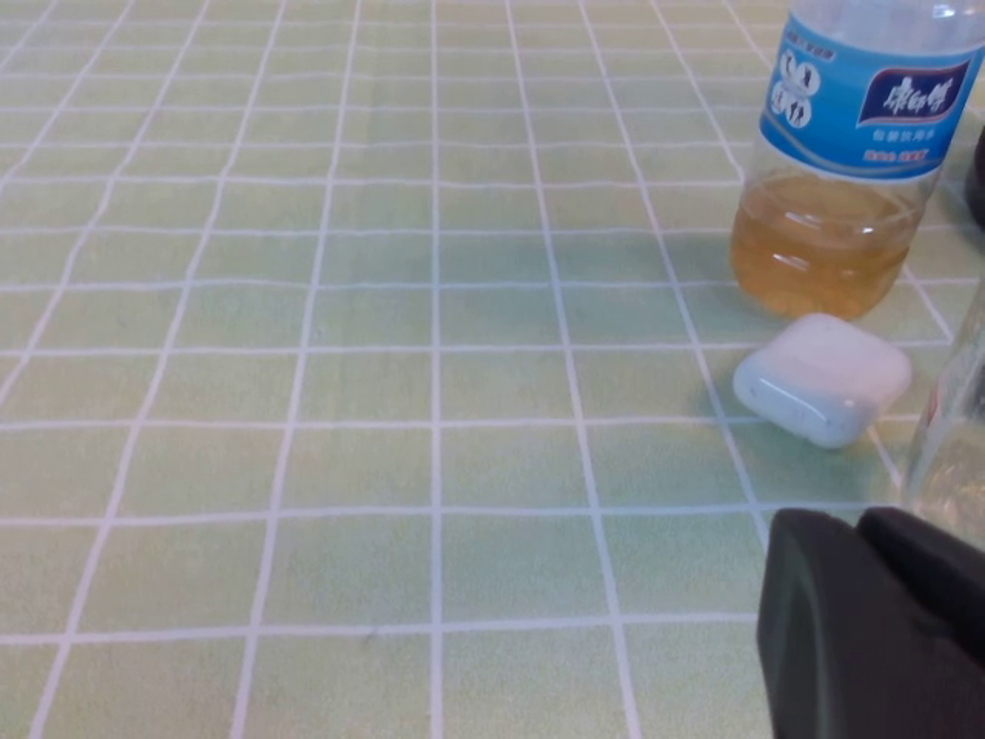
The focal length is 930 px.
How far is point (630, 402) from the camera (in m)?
0.32
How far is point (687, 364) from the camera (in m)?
0.34
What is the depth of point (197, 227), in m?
0.39
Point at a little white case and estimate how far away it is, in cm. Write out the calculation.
Location: (824, 379)
Endpoints: (764, 347), (880, 410)
Apparent span = √((880 − 764)² + (410 − 347)²) = 132 px
Real span ≈ 4.1 cm
Distance = focal length × real span ÷ apparent span = 930 × 4.1 ÷ 132 = 28.9 cm
